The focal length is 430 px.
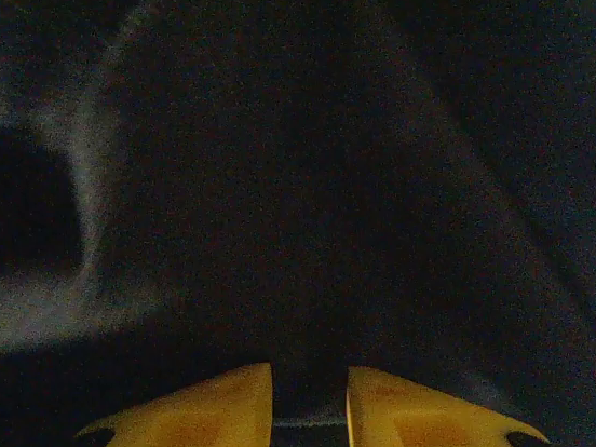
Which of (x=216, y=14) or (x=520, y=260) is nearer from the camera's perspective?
(x=216, y=14)

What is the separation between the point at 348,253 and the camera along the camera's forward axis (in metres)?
0.098

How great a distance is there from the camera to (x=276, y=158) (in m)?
0.092

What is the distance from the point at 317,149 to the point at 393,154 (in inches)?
0.69

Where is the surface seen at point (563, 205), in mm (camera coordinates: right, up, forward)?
(67, 4, 106)

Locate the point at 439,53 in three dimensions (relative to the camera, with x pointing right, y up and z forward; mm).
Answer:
(32, 38, 96)

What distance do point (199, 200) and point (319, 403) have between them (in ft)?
0.181

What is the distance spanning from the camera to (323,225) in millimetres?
96

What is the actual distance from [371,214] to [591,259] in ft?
0.201

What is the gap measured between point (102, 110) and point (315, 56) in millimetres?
45

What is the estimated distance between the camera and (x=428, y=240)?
10.1 centimetres

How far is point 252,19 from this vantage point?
8.7cm

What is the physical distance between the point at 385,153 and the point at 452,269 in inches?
1.30

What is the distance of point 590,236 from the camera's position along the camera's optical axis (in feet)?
0.354

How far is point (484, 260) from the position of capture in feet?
0.342

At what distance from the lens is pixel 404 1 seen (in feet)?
0.304

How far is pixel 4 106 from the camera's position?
0.081 meters

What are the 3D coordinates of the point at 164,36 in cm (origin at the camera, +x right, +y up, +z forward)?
(-2.6, 3.7, 8.4)

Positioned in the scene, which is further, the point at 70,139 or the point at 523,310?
the point at 523,310
